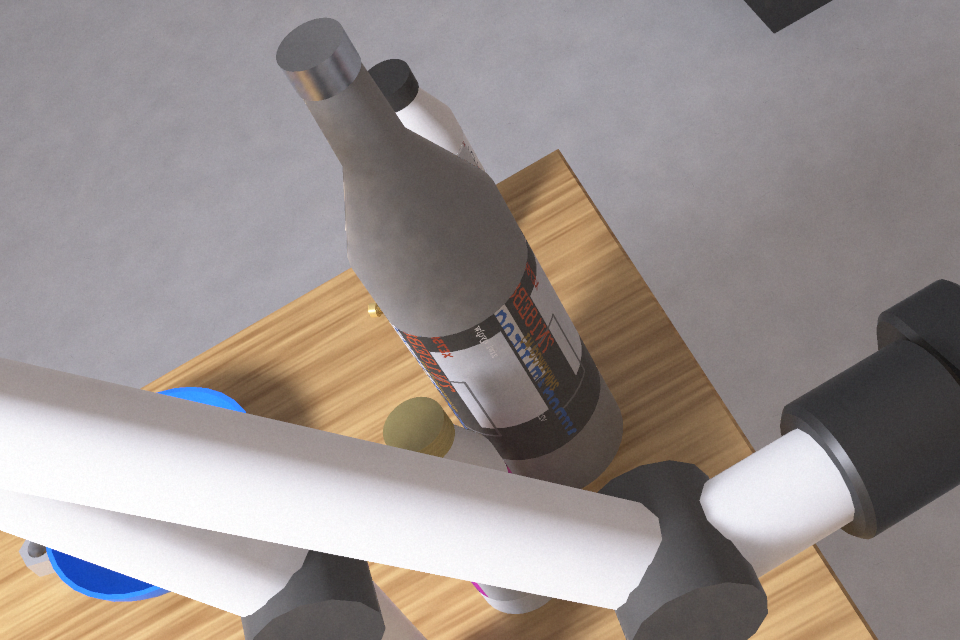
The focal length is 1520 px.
- Quick one: depth of the bottle at (456, 275)? (Unit: meters)
= 0.669
- distance from camera to the surface at (674, 315)? (Unit: meters)
= 1.877
- Range to the surface at (146, 596)? (Unit: meters)
= 0.828
- Which object, the surface at (573, 385) or the surface at (295, 12), has more distance to the camera?
= surface at (295, 12)
- Next: the surface at (438, 351) or the surface at (215, 18), which is closer to the camera?
= surface at (438, 351)
- What's the distance from my viewpoint to the surface at (548, 290)? (Unit: meters)
= 0.730
